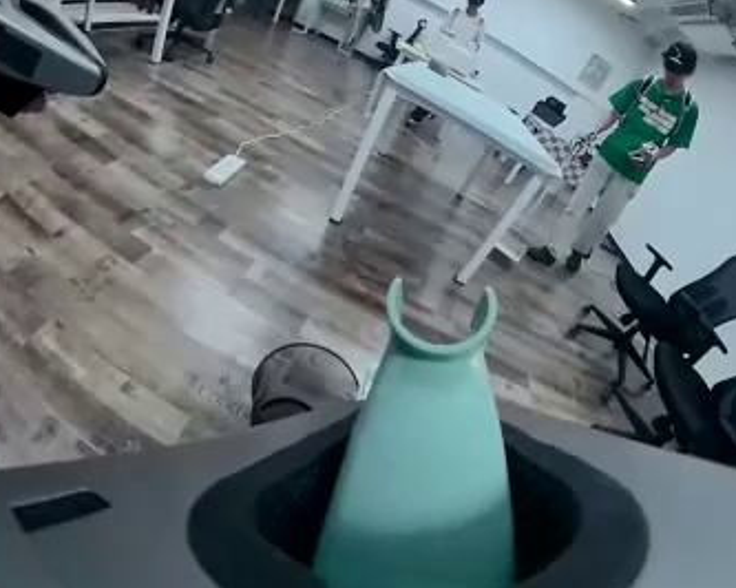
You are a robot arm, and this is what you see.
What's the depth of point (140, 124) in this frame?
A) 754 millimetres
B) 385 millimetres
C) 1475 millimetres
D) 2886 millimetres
C
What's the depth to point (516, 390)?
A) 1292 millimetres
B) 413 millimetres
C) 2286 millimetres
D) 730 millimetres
A
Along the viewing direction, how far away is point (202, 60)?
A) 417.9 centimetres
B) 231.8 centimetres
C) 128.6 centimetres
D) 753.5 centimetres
B
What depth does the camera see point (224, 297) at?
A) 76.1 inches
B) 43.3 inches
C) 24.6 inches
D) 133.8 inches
B
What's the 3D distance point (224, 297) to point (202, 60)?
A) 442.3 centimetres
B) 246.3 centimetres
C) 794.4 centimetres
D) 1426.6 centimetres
B
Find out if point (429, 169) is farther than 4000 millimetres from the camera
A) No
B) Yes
A
